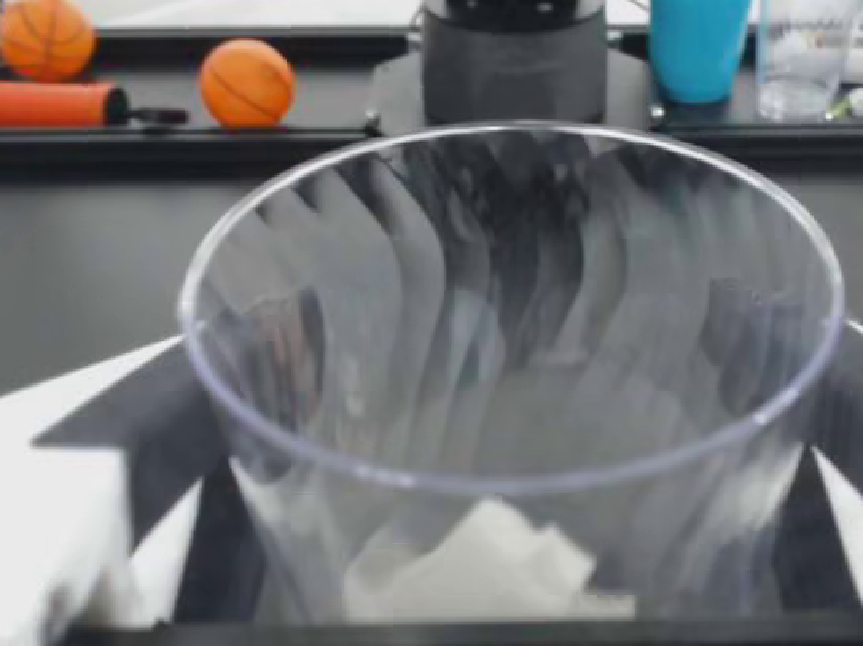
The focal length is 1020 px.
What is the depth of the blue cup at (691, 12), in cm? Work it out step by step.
True size ≈ 6.6 cm
Endpoints: (652, 12), (747, 12)
Size in pixels = 747 − 652 = 95 px
Depth = focal length × true size ÷ size in pixels = 1020 × 6.6 ÷ 95 = 70.9 cm
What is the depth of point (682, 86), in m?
0.740
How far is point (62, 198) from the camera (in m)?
0.631
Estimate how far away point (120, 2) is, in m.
0.872
